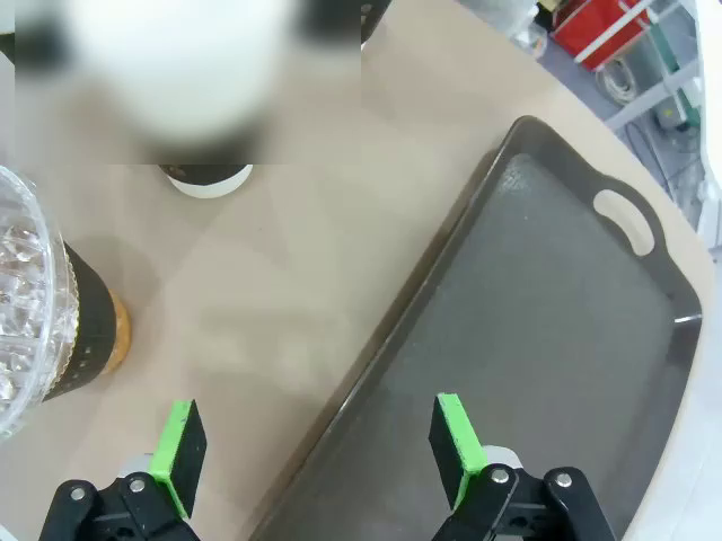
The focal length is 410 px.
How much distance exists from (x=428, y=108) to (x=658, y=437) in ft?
1.199

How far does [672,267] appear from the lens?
0.322 metres

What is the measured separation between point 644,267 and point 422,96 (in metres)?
0.265

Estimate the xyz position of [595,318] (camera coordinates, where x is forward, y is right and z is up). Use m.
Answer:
(0.304, 0.196, -0.032)

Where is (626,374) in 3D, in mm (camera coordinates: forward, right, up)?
(307, 239, -85)

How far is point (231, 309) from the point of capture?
0.240 metres

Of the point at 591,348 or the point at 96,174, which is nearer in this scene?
the point at 96,174

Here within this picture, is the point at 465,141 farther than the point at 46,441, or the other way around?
the point at 465,141

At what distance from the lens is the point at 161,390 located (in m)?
0.221

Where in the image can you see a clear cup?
(51, 327)

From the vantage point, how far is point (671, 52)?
1800 mm

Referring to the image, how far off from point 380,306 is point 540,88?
0.264m

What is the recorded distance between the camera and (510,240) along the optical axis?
0.958 ft

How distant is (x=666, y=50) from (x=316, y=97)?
295.7cm

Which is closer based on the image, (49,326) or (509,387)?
(49,326)

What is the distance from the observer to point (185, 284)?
0.235m

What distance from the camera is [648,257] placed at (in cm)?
32.6

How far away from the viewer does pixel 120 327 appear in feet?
0.622
